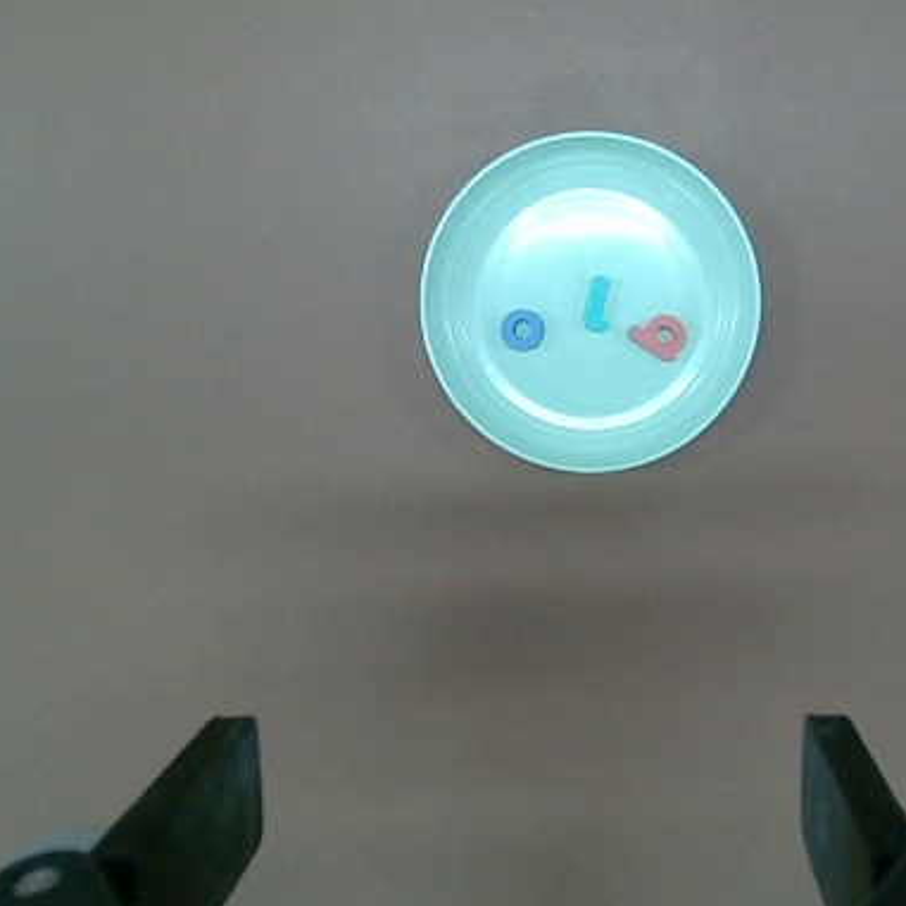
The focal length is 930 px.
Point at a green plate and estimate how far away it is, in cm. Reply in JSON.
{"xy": [593, 272], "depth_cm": 55.5}
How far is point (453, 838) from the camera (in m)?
0.597
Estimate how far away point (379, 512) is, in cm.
57.4
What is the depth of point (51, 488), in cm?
57.1
